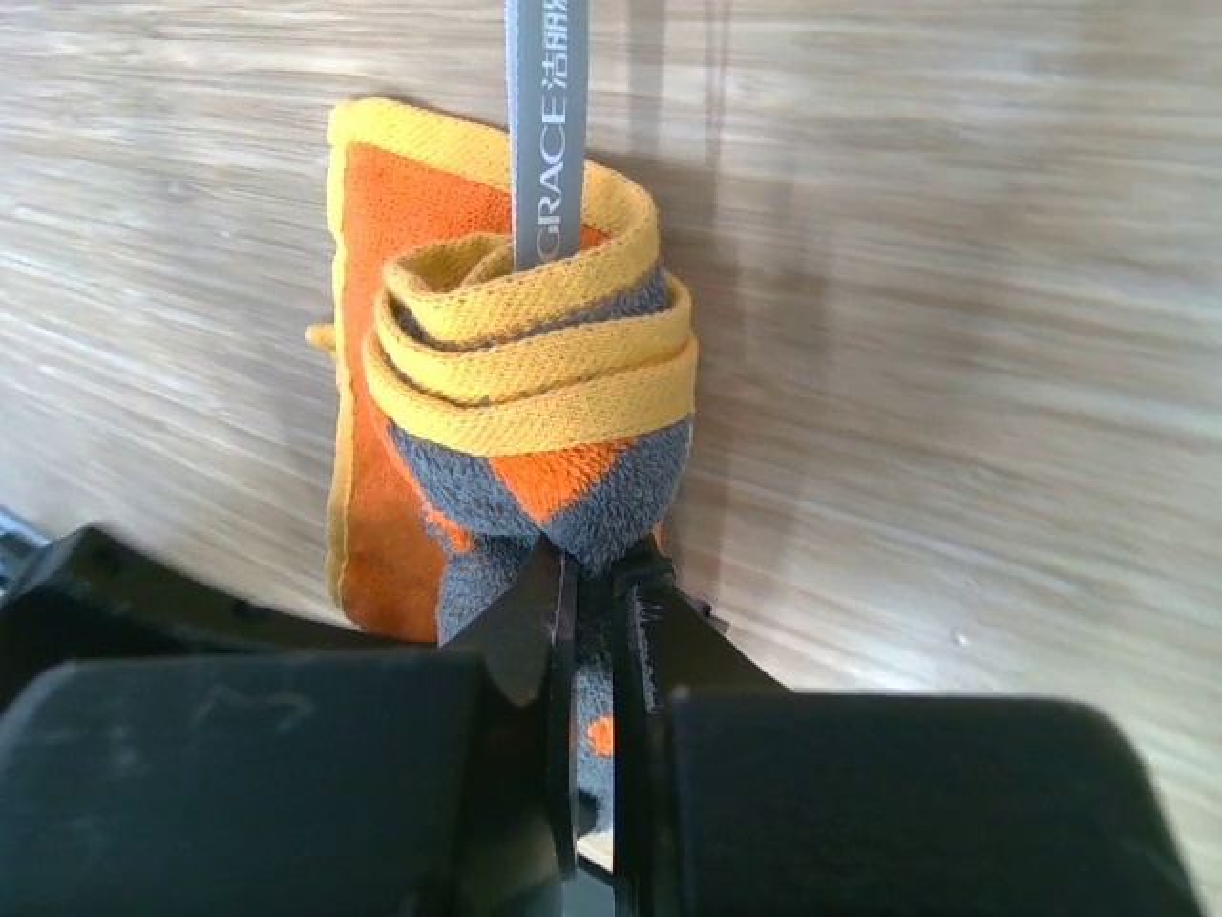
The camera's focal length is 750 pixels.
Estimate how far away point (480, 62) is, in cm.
14.1
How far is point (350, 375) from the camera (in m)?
0.183
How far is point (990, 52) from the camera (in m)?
0.100
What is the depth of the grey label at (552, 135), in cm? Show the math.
True size ≈ 1.1 cm
Opposite edges: (510, 135), (585, 135)
Size in the image = 585 - 510 = 75 px
Depth = focal length · true size / size in the image = 750 · 1.1 / 75 = 11.0 cm
